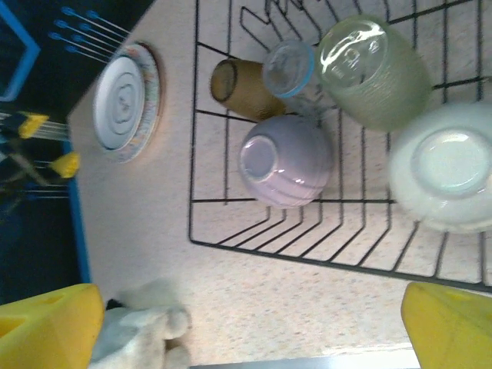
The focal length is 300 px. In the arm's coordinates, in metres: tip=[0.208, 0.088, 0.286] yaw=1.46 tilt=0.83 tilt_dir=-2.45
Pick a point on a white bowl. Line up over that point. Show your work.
White bowl: at (446, 165)
Where the gripper would land: (411, 239)
Error right in the picture ≈ 0.036 m
Error up in the picture ≈ 0.059 m
Picture right, in the arm's axes = (cos(yaw), sin(yaw)) = (cos(1.46), sin(1.46)) = (0.111, 0.994)
Picture up, in the arm's axes = (-sin(yaw), cos(yaw)) = (-0.994, 0.111)
Move = error right × picture right + error up × picture up = 0.036 × (0.111, 0.994) + 0.059 × (-0.994, 0.111) = (-0.055, 0.042) m
Goal = tip + move = (0.208, 0.088) + (-0.055, 0.042) = (0.153, 0.130) m
Distance to move = √((-0.055)² + 0.042²) = 0.069 m
Lined up already (within 0.02 m)? 0.069 ≥ 0.02, so no
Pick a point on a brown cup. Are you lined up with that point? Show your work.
Brown cup: at (238, 88)
Where the gripper would land: (411, 239)
Error right in the picture ≈ -0.155 m
Error up in the picture ≈ 0.166 m
Picture right, in the arm's axes = (cos(yaw), sin(yaw)) = (cos(1.46), sin(1.46)) = (0.111, 0.994)
Picture up, in the arm's axes = (-sin(yaw), cos(yaw)) = (-0.994, 0.111)
Move = error right × picture right + error up × picture up = -0.155 × (0.111, 0.994) + 0.166 × (-0.994, 0.111) = (-0.182, -0.136) m
Goal = tip + move = (0.208, 0.088) + (-0.182, -0.136) = (0.026, -0.048) m
Distance to move = √((-0.182)² + (-0.136)²) = 0.227 m
Lined up (within 0.02 m)? 0.227 ≥ 0.02, so no
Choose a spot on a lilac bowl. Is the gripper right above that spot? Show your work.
Lilac bowl: at (284, 160)
Where the gripper would land: (411, 239)
Error right in the picture ≈ -0.106 m
Error up in the picture ≈ 0.080 m
Picture right, in the arm's axes = (cos(yaw), sin(yaw)) = (cos(1.46), sin(1.46)) = (0.111, 0.994)
Picture up, in the arm's axes = (-sin(yaw), cos(yaw)) = (-0.994, 0.111)
Move = error right × picture right + error up × picture up = -0.106 × (0.111, 0.994) + 0.080 × (-0.994, 0.111) = (-0.091, -0.096) m
Goal = tip + move = (0.208, 0.088) + (-0.091, -0.096) = (0.117, -0.008) m
Distance to move = √((-0.091)² + (-0.096)²) = 0.132 m
Lined up (within 0.02 m)? 0.132 ≥ 0.02, so no
